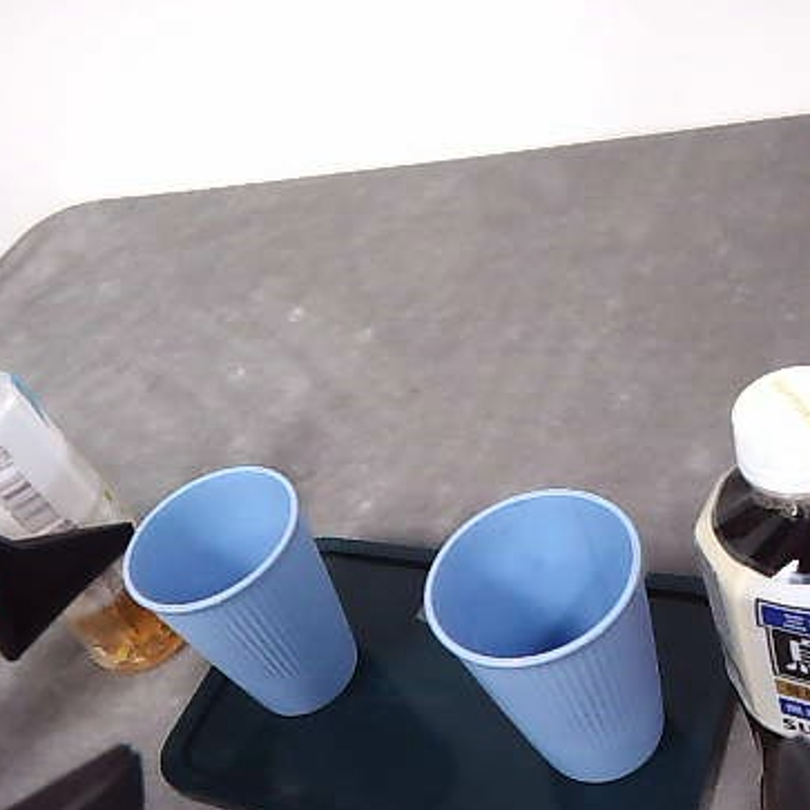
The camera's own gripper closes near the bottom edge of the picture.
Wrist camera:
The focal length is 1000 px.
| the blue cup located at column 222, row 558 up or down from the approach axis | down |
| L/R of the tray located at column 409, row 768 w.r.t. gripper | left |
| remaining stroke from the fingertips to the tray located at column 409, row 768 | 27.9 cm |
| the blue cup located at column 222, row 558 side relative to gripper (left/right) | left |
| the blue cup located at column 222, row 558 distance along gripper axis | 33.9 cm |
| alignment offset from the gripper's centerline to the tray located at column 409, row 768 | 2.3 cm to the left / 19.1 cm down |
